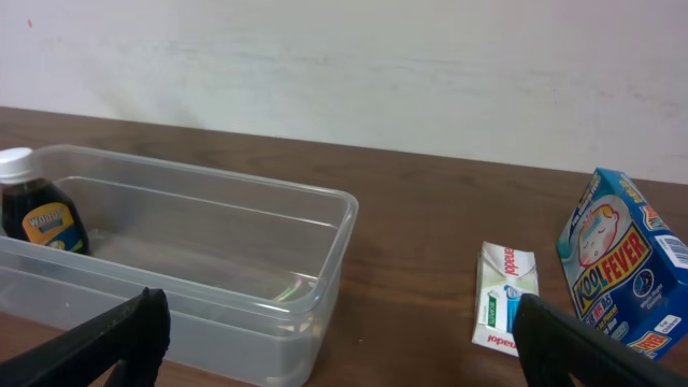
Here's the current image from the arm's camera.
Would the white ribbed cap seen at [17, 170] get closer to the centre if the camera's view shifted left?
Yes.
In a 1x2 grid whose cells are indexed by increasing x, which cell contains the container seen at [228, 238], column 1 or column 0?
Column 0.
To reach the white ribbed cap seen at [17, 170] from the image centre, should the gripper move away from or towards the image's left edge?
Towards.
